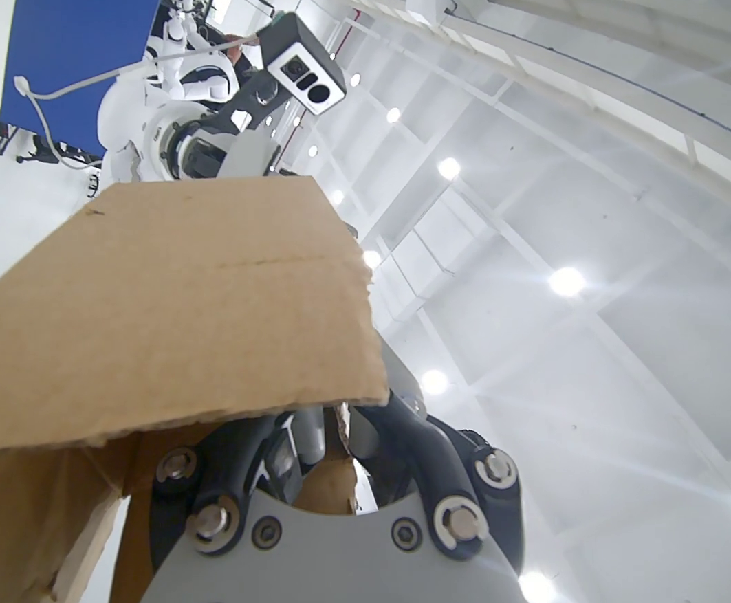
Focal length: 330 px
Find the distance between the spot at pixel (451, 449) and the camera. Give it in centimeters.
8.1 cm.
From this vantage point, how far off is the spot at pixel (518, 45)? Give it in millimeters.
5054 mm.
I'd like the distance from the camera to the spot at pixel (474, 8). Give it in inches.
243.7 in.
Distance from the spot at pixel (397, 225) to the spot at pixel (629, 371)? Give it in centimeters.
502.6 cm.
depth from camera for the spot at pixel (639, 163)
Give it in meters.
4.679 m.
